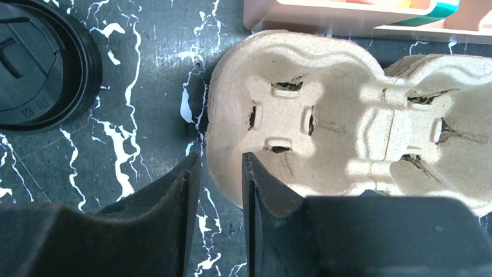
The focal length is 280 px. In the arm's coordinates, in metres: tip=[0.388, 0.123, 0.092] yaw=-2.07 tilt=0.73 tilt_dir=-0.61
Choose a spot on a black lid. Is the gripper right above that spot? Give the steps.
Black lid: pixel (25, 65)
Where the gripper would land: (218, 155)
Gap right in the picture ≈ -0.114 m
Gap up in the picture ≈ 0.051 m
Picture right, in the arm's axes = (cos(yaw), sin(yaw)) = (cos(-2.07), sin(-2.07)) = (-0.479, -0.878)
Picture up, in the arm's axes = (-sin(yaw), cos(yaw)) = (0.878, -0.479)
Move = gap right × picture right + gap up × picture up = -0.114 × (-0.479, -0.878) + 0.051 × (0.878, -0.479) = (0.099, 0.076) m
New position = tip + move = (0.388, 0.123) + (0.099, 0.076) = (0.487, 0.199) m
Distance to move = √(0.099² + 0.076²) = 0.125 m
Lined up (within 0.02 m)? 0.125 ≥ 0.02, so no
